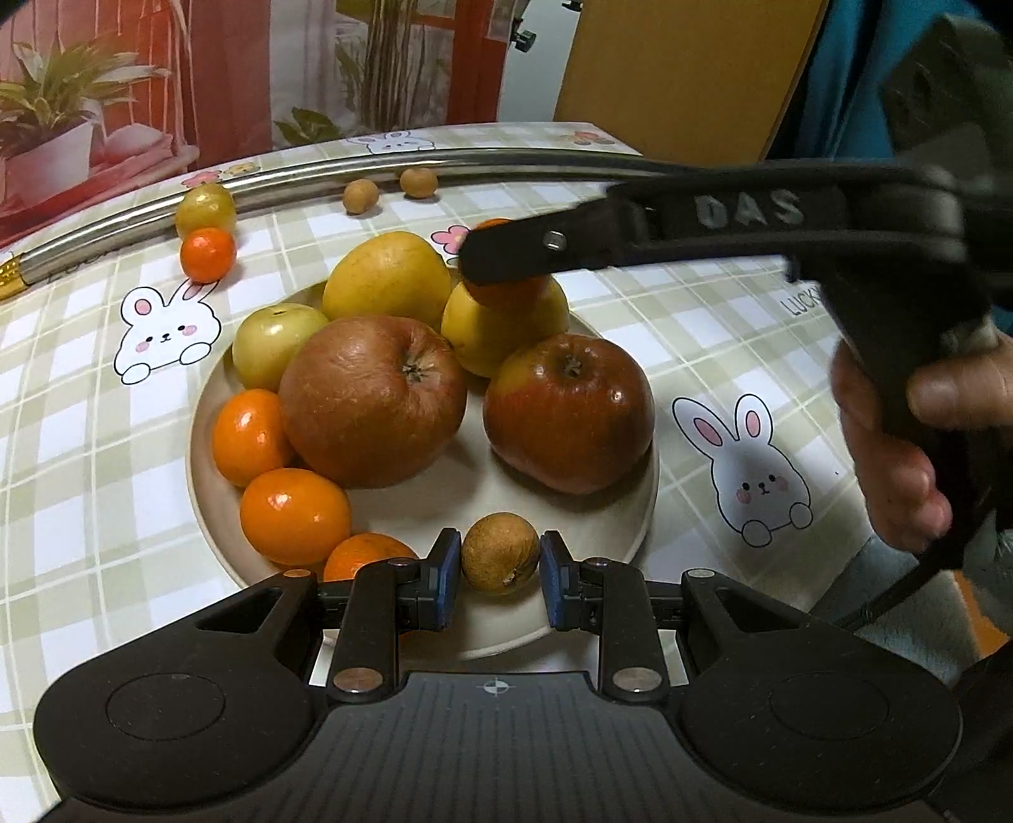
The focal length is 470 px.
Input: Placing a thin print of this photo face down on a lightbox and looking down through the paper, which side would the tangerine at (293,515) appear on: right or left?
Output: right
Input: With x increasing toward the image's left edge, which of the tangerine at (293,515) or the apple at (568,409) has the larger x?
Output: the tangerine
